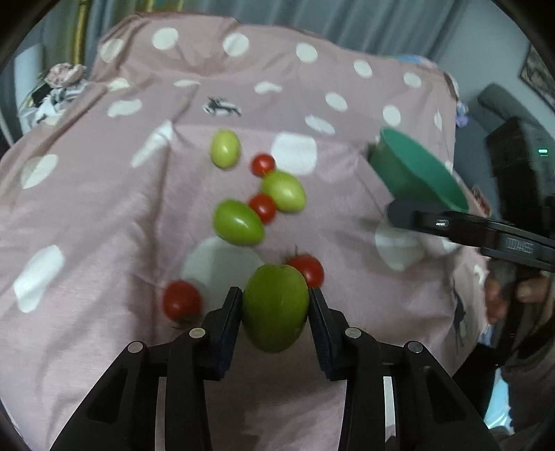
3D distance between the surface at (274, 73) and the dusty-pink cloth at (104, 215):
21.1 inches
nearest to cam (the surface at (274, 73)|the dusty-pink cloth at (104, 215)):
the dusty-pink cloth at (104, 215)
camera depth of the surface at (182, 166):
8.0 inches
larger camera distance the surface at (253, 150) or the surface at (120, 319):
the surface at (253, 150)
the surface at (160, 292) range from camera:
5.0 inches
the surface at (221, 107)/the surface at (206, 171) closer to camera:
the surface at (206, 171)
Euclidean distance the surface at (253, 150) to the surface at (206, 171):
2.8 inches
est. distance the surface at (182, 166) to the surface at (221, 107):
7.8 inches
